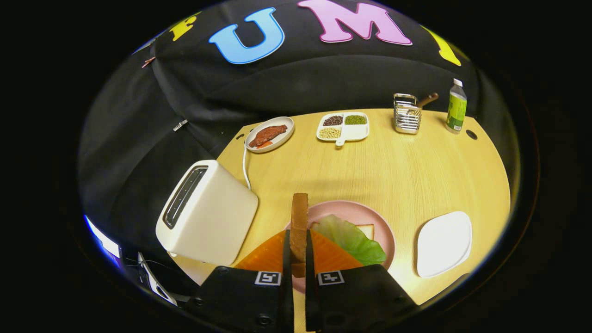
> As seen in the photo, which lies farther from the camera: point (353,149) or point (237,222)?
a. point (237,222)
b. point (353,149)
b.
> Estimate how far from the lens point (340,157) is.
a. 3.6in
b. 14.6in
c. 7.2in
d. 1.8in
b.
> Let me know the depth of point (399,252).
a. 7.0in
b. 15.5in
c. 10.4in
a.
> is point (246,66) closer than 37in to the camera
a. No
b. Yes
b.
> How much distance lies between point (239,191) and point (246,66), point to point?
a. 12.1in
b. 87.2in
c. 23.4in
d. 45.2in
c.
> What is the depth value of point (387,246)?
a. 7.3in
b. 3.5in
a.
> Estimate the camera's range to point (239,191).
a. 5.4in
b. 11.0in
b.
